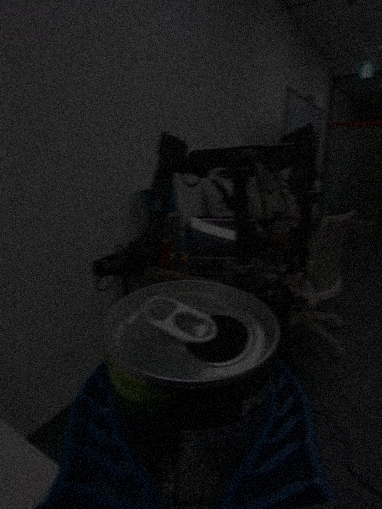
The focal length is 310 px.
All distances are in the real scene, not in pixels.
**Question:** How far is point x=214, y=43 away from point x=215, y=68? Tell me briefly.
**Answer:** Straight line: 0.16 meters.

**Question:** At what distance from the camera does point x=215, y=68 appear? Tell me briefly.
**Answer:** The camera is 2.28 meters from point x=215, y=68.

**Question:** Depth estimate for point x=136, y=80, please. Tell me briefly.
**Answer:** 1.64 meters.

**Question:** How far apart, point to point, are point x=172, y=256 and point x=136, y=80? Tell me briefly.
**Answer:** ~0.96 meters

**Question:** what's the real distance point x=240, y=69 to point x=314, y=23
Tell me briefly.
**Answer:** Just about 2.13 meters.

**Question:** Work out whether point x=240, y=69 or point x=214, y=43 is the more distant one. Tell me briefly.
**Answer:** Point x=240, y=69 is deeper.

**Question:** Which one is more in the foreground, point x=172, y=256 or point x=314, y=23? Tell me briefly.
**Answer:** Point x=172, y=256 is closer to the camera.

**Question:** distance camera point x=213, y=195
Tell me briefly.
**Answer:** That's 2.40 meters.

